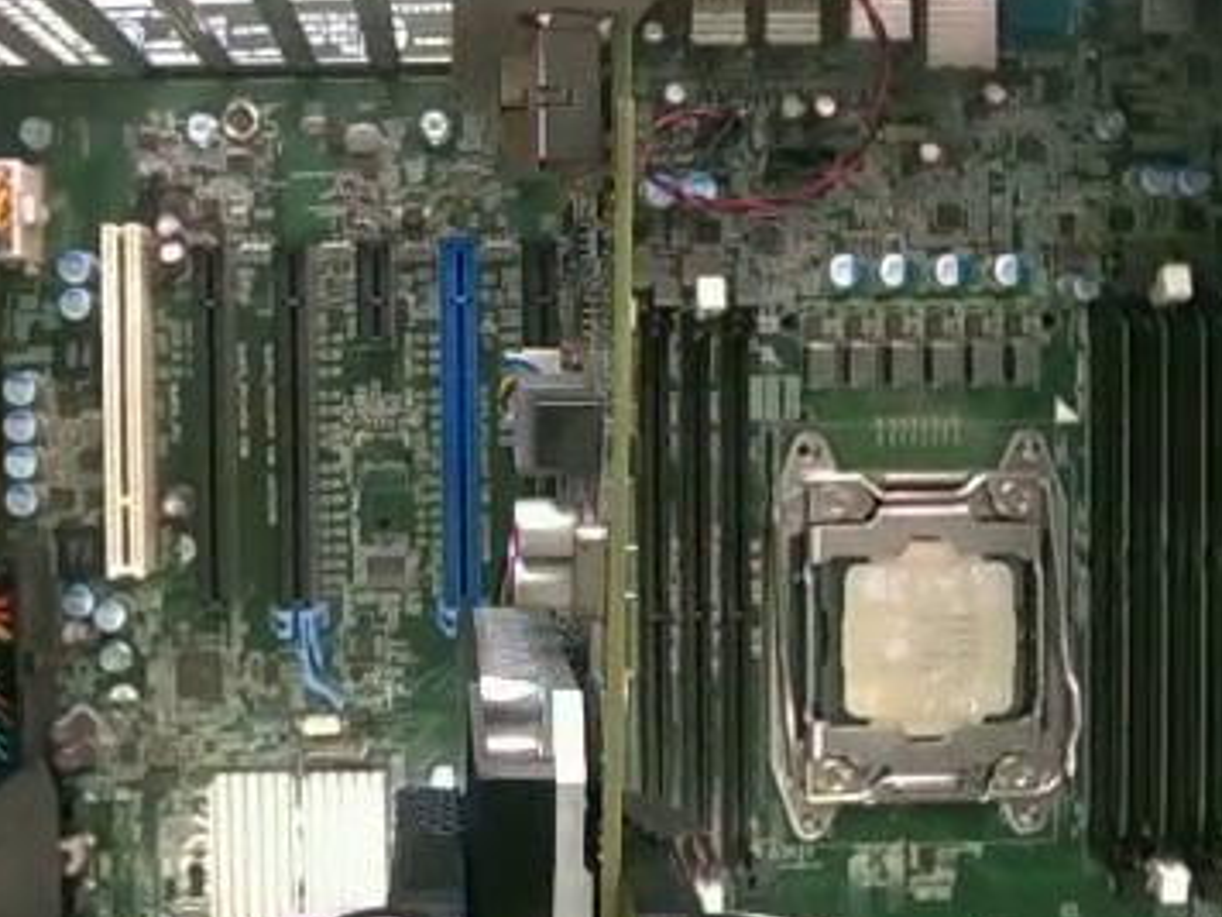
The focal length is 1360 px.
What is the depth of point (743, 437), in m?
0.34
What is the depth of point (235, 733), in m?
0.34
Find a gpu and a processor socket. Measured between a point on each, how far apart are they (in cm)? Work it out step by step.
Gpu: pixel (526, 808), depth ≈ 12.5 cm
Processor socket: pixel (921, 616), depth ≈ 33.6 cm
Difference across the image ≈ 10.8 cm
Depth difference = 33.6 − 12.5 = 21.1 cm
Straight-line distance = √(difference across the image² + depth difference²) = √(10.8² + 21.1²) = 23.7 cm
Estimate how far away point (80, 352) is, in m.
0.34
